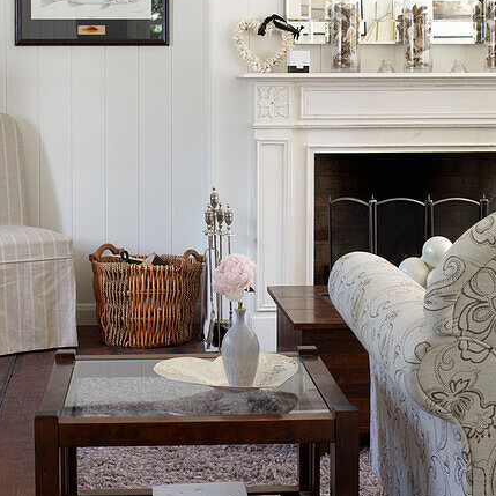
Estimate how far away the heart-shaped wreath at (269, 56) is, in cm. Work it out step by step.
Opposite edges: (231, 39), (290, 39)
Physical span ≈ 25.6 cm
Apparent span = 290 − 231 = 59 px
Focal length ≈ 1000 px
Depth = focal length × physical span ÷ apparent span = 1000 × 25.6 ÷ 59 = 433.9 cm
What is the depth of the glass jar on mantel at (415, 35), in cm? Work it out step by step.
Opposite edges: (410, 0), (410, 70)
Physical span ≈ 30.7 cm
Apparent span = 70 − 0 = 70 px
Depth = focal length × physical span ÷ apparent span = 1000 × 30.7 ÷ 70 = 438.6 cm
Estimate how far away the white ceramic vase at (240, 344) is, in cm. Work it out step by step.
Opposite edges: (240, 302), (240, 388)
Physical span ≈ 17.9 cm
Apparent span = 388 − 302 = 86 px
Depth = focal length × physical span ÷ apparent span = 1000 × 17.9 ÷ 86 = 208.1 cm
